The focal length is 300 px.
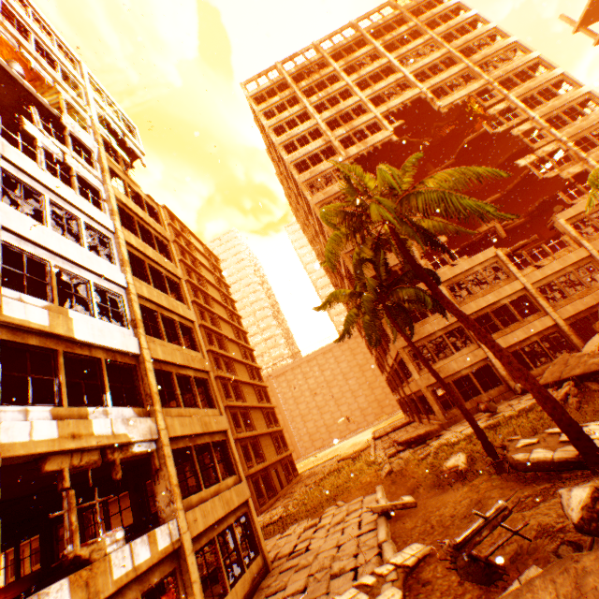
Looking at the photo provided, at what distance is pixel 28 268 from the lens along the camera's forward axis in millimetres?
9766

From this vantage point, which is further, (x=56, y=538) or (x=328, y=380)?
(x=328, y=380)

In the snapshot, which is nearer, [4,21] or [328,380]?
[4,21]

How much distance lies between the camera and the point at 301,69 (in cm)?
3481

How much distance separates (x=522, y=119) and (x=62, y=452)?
36.8 metres

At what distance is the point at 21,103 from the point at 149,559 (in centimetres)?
1785

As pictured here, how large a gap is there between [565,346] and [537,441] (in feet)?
73.1

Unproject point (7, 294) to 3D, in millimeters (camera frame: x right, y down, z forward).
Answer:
(-7160, -126, 7355)

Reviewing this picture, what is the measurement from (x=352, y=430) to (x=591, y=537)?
62091 mm

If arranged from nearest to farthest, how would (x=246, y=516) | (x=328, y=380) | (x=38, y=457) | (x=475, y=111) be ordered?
1. (x=38, y=457)
2. (x=246, y=516)
3. (x=475, y=111)
4. (x=328, y=380)

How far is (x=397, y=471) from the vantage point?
55.7ft

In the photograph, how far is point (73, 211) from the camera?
11367 mm

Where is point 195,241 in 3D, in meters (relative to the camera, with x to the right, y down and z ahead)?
(-15.86, -8.75, 45.53)

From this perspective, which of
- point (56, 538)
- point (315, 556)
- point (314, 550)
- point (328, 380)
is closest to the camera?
point (315, 556)

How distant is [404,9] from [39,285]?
4523cm

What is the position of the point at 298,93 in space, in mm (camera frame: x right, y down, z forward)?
(-156, -22954, 33312)

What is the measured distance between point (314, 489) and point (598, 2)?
57670mm

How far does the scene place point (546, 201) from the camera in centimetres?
2675

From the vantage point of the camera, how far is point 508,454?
9.42 metres

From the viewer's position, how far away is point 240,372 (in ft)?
121

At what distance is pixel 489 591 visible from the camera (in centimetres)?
560

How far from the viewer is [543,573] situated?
385 centimetres

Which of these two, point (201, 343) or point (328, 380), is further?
point (328, 380)
